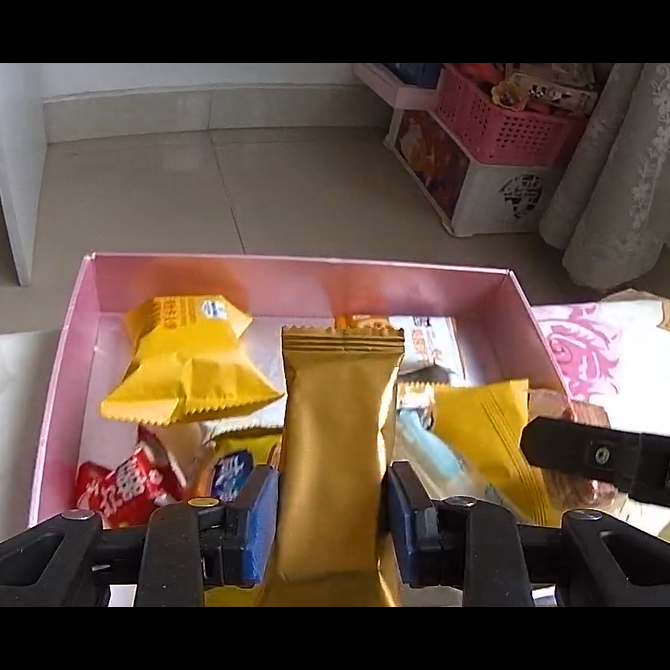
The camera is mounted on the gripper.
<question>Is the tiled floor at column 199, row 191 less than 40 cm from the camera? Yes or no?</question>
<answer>No.</answer>
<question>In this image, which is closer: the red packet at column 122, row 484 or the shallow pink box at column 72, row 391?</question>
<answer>The red packet.</answer>
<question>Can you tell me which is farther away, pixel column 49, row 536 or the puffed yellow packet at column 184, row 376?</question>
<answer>The puffed yellow packet at column 184, row 376.</answer>
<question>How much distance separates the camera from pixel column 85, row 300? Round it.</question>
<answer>28 cm.</answer>
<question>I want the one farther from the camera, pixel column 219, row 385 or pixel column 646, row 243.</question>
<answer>Pixel column 646, row 243.</answer>
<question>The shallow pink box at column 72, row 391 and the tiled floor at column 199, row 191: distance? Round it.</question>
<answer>74 cm.</answer>
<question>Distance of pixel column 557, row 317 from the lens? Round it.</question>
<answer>39 cm.</answer>
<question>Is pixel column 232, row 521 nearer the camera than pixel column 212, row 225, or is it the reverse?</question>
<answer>Pixel column 232, row 521.</answer>
